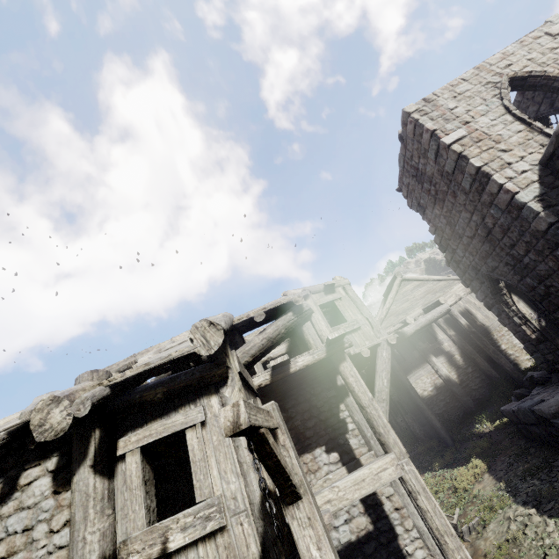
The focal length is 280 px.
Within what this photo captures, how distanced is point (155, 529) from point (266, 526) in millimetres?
1454

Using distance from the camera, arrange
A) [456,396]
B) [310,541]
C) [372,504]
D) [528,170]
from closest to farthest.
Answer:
[310,541]
[372,504]
[528,170]
[456,396]

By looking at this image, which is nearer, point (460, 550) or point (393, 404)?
point (460, 550)

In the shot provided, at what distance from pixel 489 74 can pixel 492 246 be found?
5903 mm

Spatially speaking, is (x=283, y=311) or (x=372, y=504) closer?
(x=372, y=504)

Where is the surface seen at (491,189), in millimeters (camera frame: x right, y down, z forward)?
(6243, -2641, 8277)

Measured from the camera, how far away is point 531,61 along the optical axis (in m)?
9.32

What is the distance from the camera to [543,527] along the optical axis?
5.90m

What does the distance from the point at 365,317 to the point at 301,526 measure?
8133 mm

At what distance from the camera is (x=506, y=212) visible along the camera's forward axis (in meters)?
8.31

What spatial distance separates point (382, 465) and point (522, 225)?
7.54 meters

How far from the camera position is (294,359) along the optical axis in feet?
23.5

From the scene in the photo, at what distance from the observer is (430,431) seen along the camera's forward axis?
14539mm

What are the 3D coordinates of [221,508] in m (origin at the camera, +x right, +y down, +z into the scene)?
(-0.76, 3.02, 3.70)

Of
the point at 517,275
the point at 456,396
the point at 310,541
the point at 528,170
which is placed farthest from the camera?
the point at 456,396

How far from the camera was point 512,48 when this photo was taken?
9.77 m

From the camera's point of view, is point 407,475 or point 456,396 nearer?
point 407,475

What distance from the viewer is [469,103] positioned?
9.41 meters

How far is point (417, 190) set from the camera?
1218 cm

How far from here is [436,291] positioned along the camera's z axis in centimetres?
1873

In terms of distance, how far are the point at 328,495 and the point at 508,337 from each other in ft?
54.4

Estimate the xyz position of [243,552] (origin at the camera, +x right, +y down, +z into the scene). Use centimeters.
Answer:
(-46, 342, 352)

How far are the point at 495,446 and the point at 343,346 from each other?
26.5ft
